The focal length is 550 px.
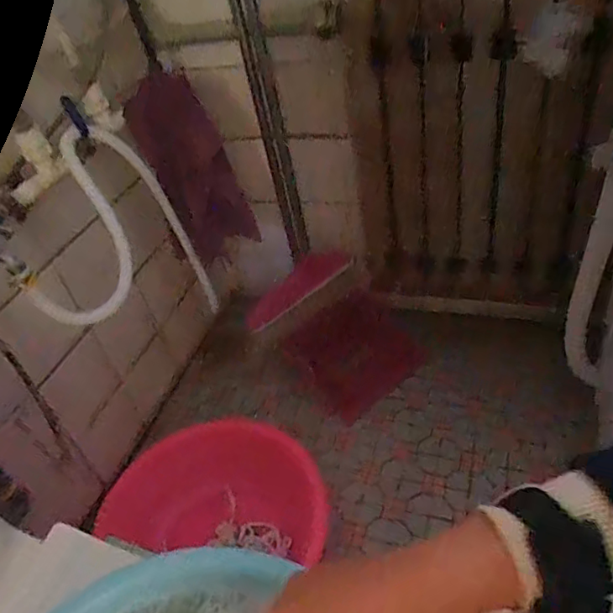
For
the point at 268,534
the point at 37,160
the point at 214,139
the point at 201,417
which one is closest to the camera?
the point at 37,160

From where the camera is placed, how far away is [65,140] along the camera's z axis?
0.76 m

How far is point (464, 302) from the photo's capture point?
1082mm

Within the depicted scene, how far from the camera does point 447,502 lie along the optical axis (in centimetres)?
95.3

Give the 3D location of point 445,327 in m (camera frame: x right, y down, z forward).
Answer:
(0.281, 0.042, 1.118)

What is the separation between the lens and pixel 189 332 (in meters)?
1.16

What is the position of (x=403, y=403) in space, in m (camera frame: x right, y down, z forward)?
(0.194, 0.194, 1.107)

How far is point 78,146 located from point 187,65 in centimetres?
27.2

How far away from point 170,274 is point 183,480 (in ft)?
1.29

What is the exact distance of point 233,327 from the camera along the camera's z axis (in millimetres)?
1175

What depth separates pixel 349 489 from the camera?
99.1cm

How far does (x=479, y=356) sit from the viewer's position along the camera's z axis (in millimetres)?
1089

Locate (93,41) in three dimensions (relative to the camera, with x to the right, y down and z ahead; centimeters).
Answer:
(-37.3, -46.4, 96.7)

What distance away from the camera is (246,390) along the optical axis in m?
1.23

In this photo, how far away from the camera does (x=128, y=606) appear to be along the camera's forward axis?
1.434 feet

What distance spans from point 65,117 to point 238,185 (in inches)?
14.86

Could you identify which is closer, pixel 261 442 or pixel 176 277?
pixel 261 442

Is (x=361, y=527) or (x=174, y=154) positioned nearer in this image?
(x=361, y=527)

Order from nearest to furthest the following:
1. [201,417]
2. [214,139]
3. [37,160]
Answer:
1. [37,160]
2. [214,139]
3. [201,417]

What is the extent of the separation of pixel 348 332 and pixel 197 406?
365mm

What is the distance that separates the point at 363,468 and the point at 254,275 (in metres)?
0.46

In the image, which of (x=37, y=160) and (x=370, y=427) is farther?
(x=370, y=427)

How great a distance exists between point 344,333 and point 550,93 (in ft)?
2.47
